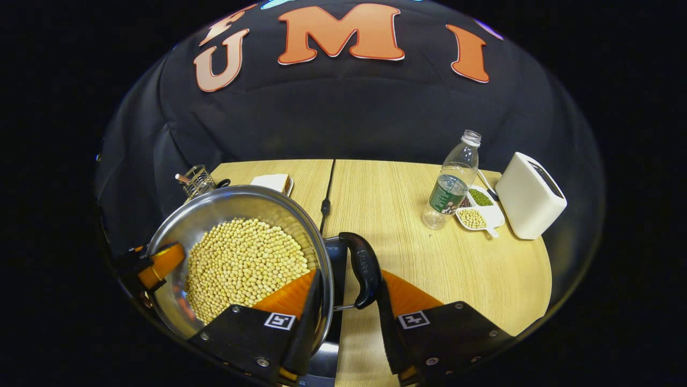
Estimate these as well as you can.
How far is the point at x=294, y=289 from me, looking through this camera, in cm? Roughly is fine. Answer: 10 centimetres
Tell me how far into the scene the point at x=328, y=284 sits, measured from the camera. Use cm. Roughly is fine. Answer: 11 centimetres
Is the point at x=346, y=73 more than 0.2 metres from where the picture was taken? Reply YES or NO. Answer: YES
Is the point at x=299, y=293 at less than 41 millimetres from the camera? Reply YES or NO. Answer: NO
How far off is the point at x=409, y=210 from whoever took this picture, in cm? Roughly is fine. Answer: 36 centimetres
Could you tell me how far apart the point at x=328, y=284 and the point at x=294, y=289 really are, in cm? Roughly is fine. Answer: 3 centimetres
